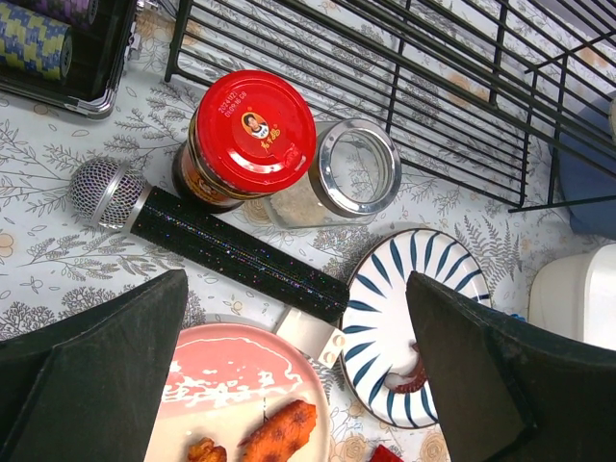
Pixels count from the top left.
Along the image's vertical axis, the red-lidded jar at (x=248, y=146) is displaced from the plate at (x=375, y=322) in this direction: up.
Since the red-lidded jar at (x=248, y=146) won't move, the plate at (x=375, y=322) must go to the left in the image to meet it.
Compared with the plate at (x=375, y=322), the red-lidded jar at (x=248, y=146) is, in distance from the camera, closer.
